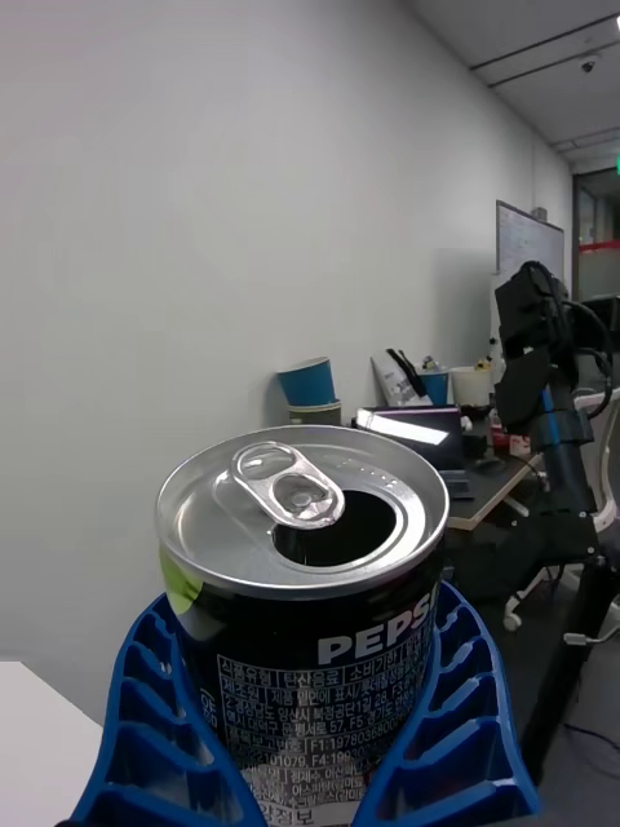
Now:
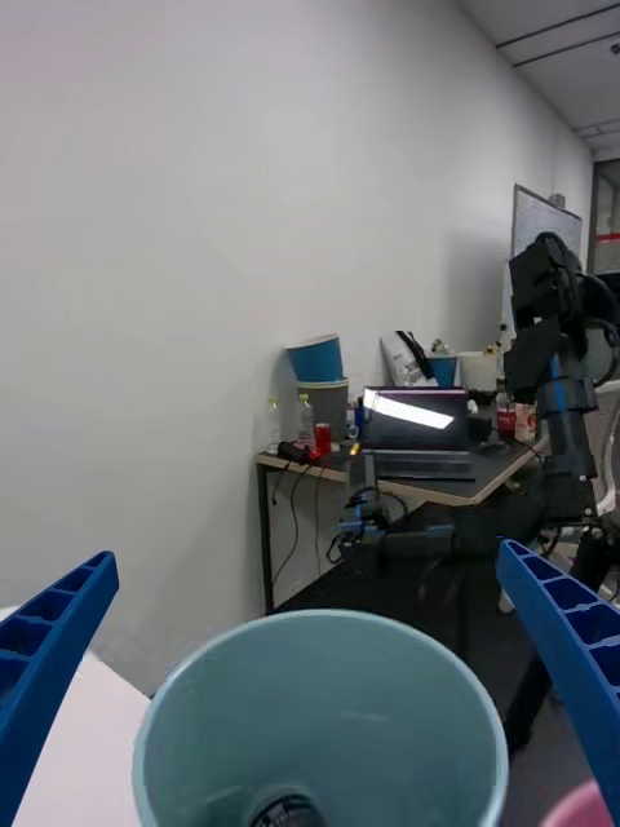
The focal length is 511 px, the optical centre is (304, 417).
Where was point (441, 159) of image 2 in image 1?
[423, 179]
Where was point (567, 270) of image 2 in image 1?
[554, 298]
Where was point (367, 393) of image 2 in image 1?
[361, 413]
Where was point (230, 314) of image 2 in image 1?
[219, 341]
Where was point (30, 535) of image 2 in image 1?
[20, 576]
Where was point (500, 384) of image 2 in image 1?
[493, 399]
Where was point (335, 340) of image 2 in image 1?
[325, 363]
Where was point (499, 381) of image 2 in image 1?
[491, 396]
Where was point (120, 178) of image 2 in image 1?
[103, 212]
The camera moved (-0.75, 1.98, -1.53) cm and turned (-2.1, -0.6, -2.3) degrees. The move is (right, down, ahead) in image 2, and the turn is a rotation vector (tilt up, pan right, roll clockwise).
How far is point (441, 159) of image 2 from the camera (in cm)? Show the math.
Match in image 1: (423, 179)
Lens distortion: small
With the camera's turn undone = (423, 179) rotated by (2.1, 0.6, 2.3) degrees = (441, 160)
Parallax in y = 160 - 159 = 1 px, too small to triangulate
Depth: about 271.7 cm
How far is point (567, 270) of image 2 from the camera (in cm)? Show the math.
Match in image 1: (554, 298)
Lens distortion: small
With the camera's turn undone = (554, 298) rotated by (2.1, 0.6, 2.3) degrees = (568, 288)
Parallax in y = 288 - 270 = 18 px
Pixels from centre = 288 - 417 = -129 px
Depth = (focal length * move down - pixels from centre * move ahead) / parallax = (511 * 1.98 - (-129) * (-1.53)) / 18 = (1011.78 - 197.37) / 18 = 814.41 / 18 = 45.2 cm
